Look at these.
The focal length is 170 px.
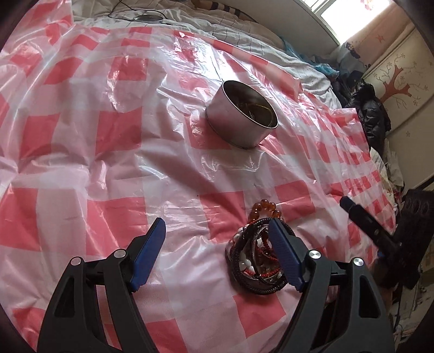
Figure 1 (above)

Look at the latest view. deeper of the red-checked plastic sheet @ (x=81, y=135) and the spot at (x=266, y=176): the spot at (x=266, y=176)
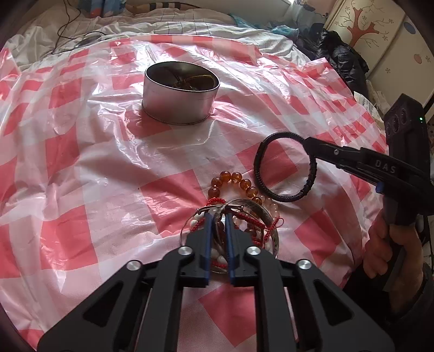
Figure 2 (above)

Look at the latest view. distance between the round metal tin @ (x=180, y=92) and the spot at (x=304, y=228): 194 mm
